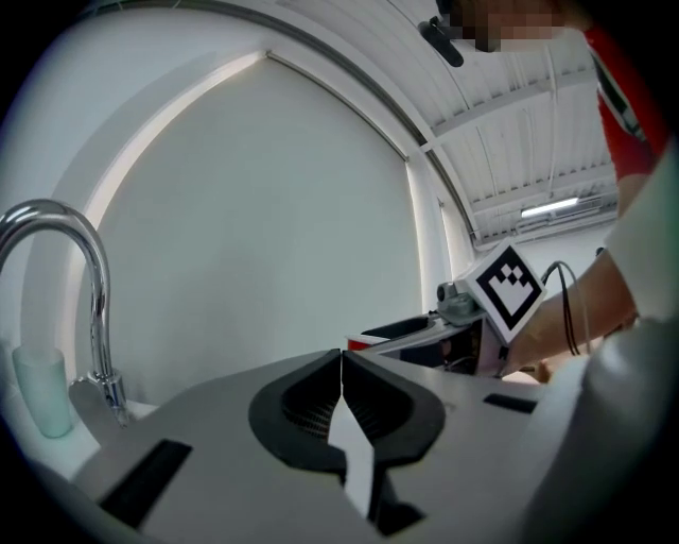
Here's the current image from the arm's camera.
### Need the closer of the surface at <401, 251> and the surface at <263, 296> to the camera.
The closer one is the surface at <263, 296>.

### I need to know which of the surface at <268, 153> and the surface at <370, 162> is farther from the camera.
It's the surface at <370, 162>.

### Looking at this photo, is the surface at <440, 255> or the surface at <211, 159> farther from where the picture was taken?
The surface at <440, 255> lies farther out.

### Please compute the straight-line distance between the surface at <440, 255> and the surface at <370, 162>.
Around 826 millimeters, point to point.

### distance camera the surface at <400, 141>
I'd say 1246 millimeters.

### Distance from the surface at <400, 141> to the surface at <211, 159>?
About 1609 millimeters.

